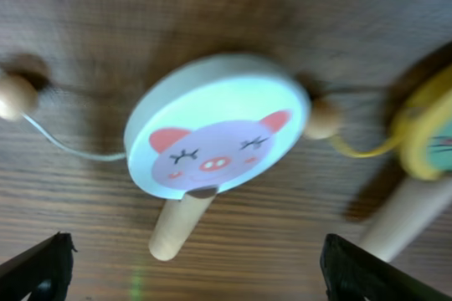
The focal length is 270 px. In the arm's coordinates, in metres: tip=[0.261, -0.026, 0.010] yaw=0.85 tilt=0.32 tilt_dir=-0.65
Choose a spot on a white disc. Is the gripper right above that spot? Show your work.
White disc: at (218, 120)
Where the gripper would land: (195, 224)
Error right in the image ≈ 0.006 m
Error up in the image ≈ 0.052 m
Image right, in the arm's axes = (cos(yaw), sin(yaw)) = (cos(0.85), sin(0.85)) = (0.660, 0.751)
Image up, in the arm's axes = (-sin(yaw), cos(yaw)) = (-0.751, 0.660)
Move = error right × image right + error up × image up = 0.006 × (0.660, 0.751) + 0.052 × (-0.751, 0.660) = (-0.035, 0.039) m
Goal = tip + move = (0.261, -0.026) + (-0.035, 0.039) = (0.226, 0.013) m
Length of the move = √((-0.035)² + 0.039²) = 0.052 m
Lined up (within 0.02 m)? 0.052 ≥ 0.02, so no
